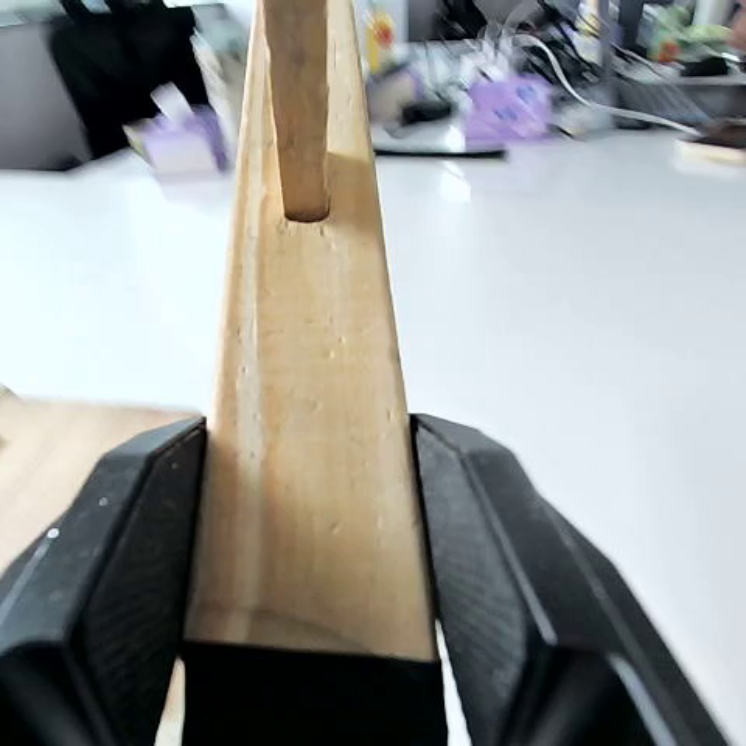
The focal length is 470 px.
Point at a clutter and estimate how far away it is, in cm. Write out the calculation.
Pixel: (507, 101)
Endpoints: (463, 114), (550, 106)
Apparent size = √((550 − 463)² + (114 − 106)²) = 87 px
Real size ≈ 10.4 cm
Distance from the camera = focal length × real size / apparent size = 470 × 10.4 / 87 = 56.2 cm
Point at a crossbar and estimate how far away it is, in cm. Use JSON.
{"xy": [300, 94], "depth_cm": 9.6}
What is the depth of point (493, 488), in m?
0.064
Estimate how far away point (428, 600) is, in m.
0.075
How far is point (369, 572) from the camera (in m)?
0.077
